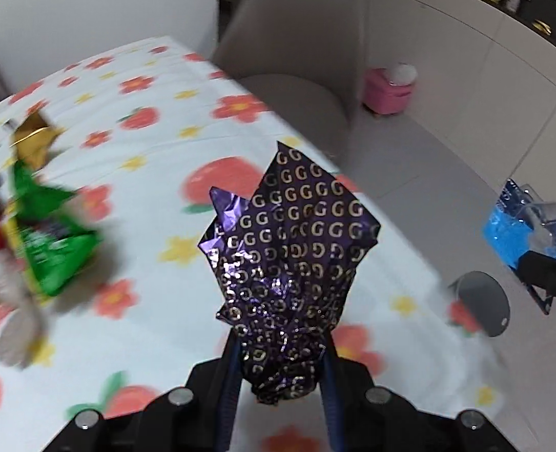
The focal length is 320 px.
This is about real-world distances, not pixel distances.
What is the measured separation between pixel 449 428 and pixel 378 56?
2162 millimetres

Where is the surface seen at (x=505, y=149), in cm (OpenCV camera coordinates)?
(121.1, -44.7, 133.9)

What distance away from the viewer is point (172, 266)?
22.9 cm

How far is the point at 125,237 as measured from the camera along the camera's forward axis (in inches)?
9.52

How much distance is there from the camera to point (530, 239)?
0.146m

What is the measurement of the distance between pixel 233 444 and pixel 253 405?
0.029 metres

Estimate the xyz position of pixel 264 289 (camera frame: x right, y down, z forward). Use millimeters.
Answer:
(-4, 20, 100)

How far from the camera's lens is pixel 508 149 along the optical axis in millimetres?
1319

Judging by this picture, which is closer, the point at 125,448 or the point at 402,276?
the point at 125,448

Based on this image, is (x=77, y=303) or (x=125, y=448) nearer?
(x=125, y=448)

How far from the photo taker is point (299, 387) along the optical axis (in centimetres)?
9.6

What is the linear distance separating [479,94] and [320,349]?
1796 mm

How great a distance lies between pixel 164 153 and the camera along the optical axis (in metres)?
0.306

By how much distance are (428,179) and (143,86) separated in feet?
4.674

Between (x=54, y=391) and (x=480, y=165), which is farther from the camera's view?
(x=480, y=165)

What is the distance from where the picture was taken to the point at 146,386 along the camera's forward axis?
0.173 m

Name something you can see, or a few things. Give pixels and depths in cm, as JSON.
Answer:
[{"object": "grey round bin", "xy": [481, 302], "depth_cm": 87.7}, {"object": "crumpled purple foil wrapper", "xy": [294, 256], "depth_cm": 10.0}, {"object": "table", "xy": [156, 143], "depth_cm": 31.6}, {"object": "green bag", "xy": [48, 241], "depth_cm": 17.8}]

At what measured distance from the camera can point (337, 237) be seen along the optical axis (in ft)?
0.315
